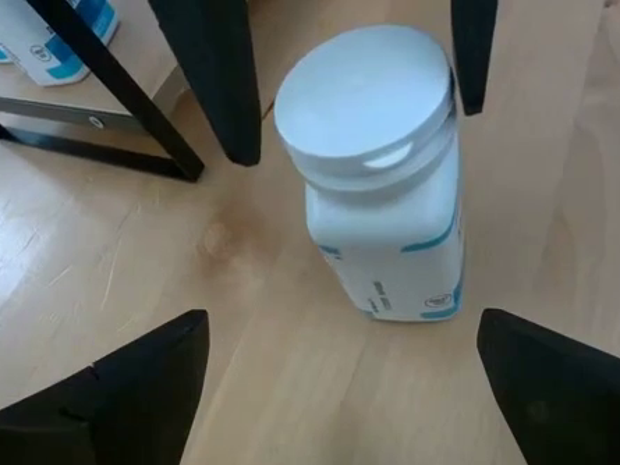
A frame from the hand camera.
How far the fingers are from the white bottle at <365, 109>? Roughly is fine. About 5 centimeters
